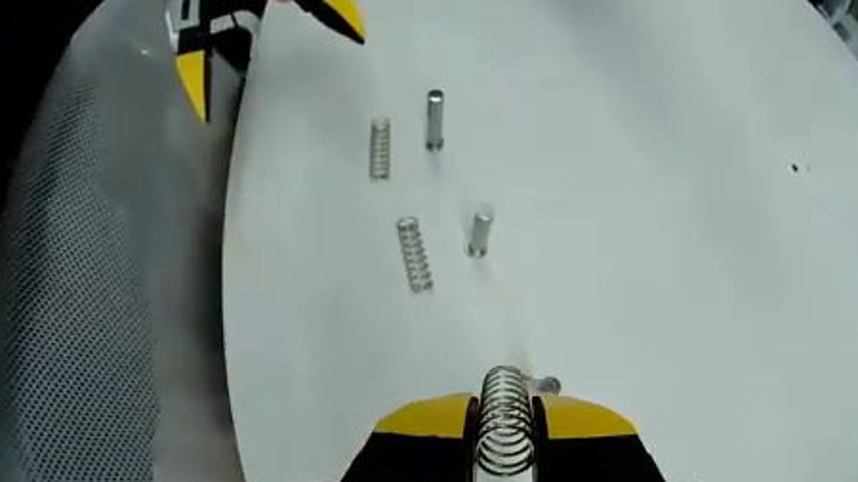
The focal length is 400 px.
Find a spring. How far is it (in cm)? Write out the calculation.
Location: (408, 227)
Endpoints: (406, 217), (422, 290)
Size in pixels = √((422 − 406)² + (290 − 217)²) = 75 px
Real size ≈ 5.4 cm
Distance from the camera = focal length × real size / size in pixels = 400 × 5.4 / 75 = 28.8 cm
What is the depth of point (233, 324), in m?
0.239
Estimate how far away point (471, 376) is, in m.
0.247
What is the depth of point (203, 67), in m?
0.195
